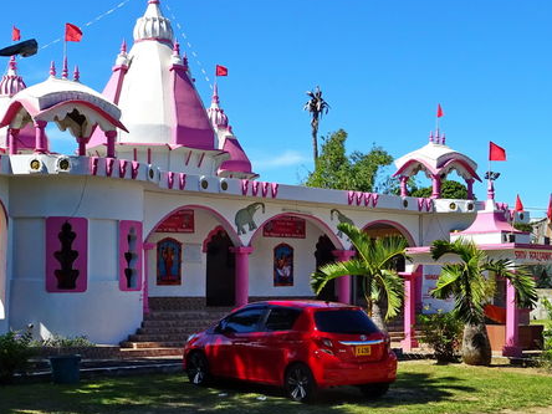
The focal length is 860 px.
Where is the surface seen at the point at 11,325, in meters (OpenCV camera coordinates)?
(-5.97, 2.67, 19.14)

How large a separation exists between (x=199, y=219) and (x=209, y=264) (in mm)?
2156

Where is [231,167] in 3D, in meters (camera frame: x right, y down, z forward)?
(-1.68, -1.51, 32.64)

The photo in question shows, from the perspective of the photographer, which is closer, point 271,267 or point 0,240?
point 0,240

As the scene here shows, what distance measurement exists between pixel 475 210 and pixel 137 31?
12.5 m

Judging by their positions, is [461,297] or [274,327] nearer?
[274,327]

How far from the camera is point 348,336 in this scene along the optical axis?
11731 mm

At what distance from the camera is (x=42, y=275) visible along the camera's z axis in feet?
62.9

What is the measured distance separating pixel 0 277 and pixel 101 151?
6.74 metres

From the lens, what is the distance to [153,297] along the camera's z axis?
23.8 meters

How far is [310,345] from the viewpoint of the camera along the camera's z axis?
11545mm

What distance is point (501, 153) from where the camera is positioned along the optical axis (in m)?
26.1

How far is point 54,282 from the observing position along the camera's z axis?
1914 centimetres

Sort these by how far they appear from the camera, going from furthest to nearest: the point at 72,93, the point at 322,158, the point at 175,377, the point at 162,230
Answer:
the point at 322,158, the point at 162,230, the point at 72,93, the point at 175,377

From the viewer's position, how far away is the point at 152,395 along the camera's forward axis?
12.2m

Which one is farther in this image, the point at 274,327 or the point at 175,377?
the point at 175,377

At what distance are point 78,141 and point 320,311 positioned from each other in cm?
1081

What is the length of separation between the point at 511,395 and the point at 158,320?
1102 centimetres

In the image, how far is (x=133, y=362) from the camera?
1735cm

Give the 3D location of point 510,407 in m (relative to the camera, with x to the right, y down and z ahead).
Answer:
(3.15, 2.70, 11.77)

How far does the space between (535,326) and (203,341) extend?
981 cm

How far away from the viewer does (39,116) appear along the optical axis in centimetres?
1891

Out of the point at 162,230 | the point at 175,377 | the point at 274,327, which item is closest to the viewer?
the point at 274,327
